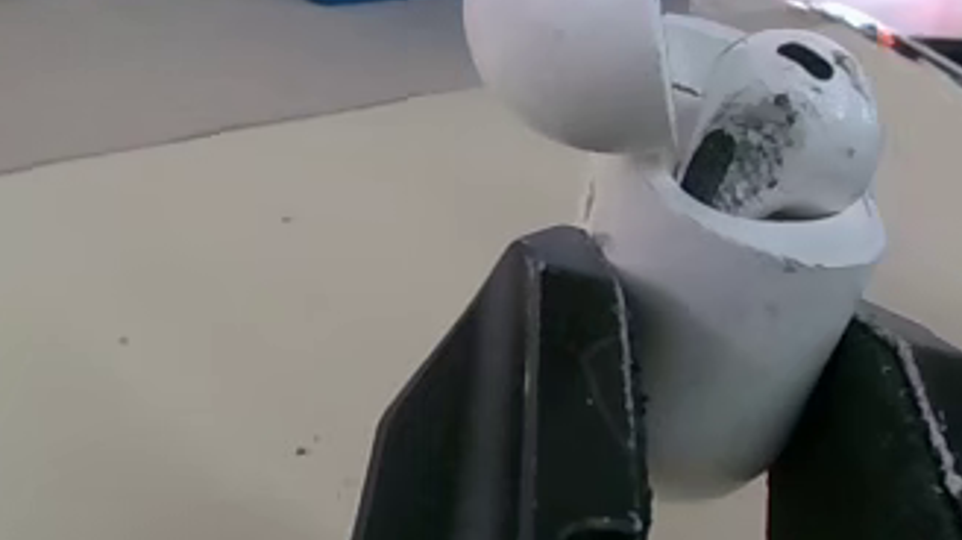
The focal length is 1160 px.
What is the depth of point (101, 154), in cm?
31.8
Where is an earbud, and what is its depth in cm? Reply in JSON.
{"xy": [787, 139], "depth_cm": 7.9}
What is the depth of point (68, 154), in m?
0.312
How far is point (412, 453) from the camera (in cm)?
6.9
